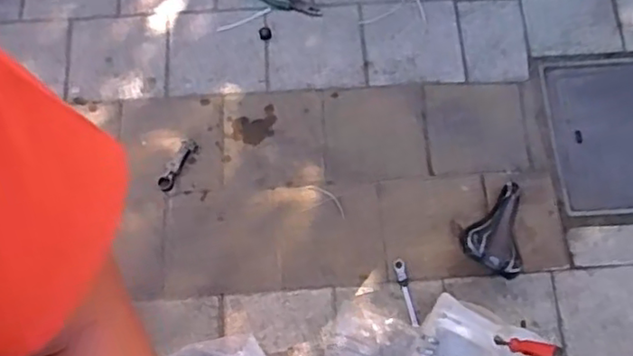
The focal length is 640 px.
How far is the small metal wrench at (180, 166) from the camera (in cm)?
150.9
